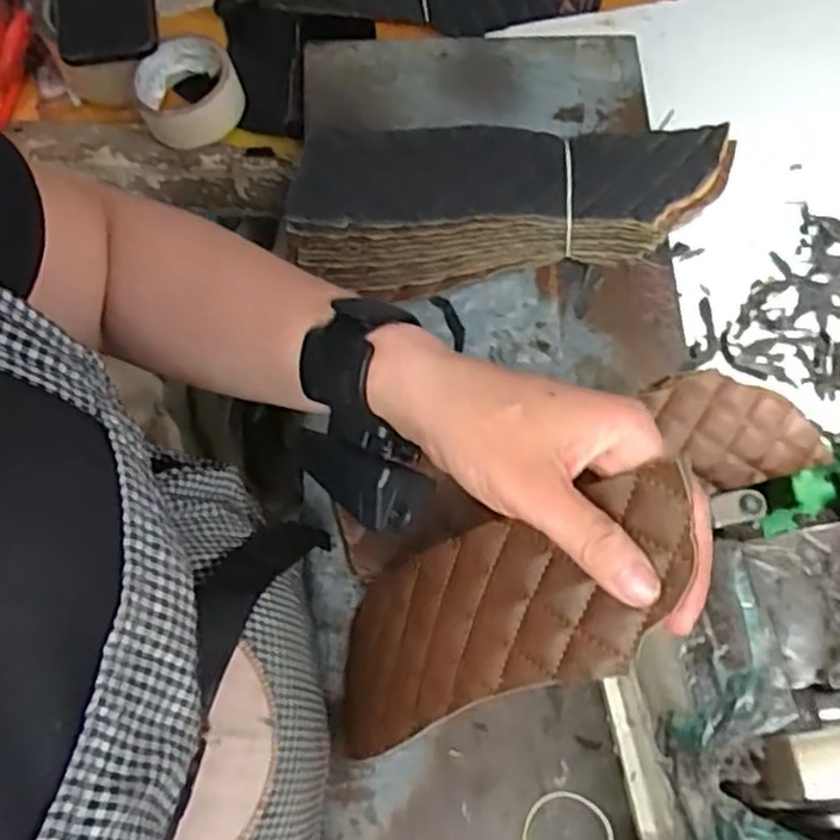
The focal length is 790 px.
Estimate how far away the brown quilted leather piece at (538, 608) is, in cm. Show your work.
Edge pixels: (346, 662), (695, 543)
True size ≈ 16.0 cm
Size in the image = √((695 − 346)² + (662 − 543)²) = 369 px
Depth = focal length × true size / size in the image = 790 × 16.0 / 369 = 34.3 cm
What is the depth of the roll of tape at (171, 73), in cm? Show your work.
Edge pixels: (189, 35), (189, 149)
True size ≈ 9.5 cm
Size in the image = 149 − 35 = 114 px
Depth = focal length × true size / size in the image = 790 × 9.5 / 114 = 65.8 cm
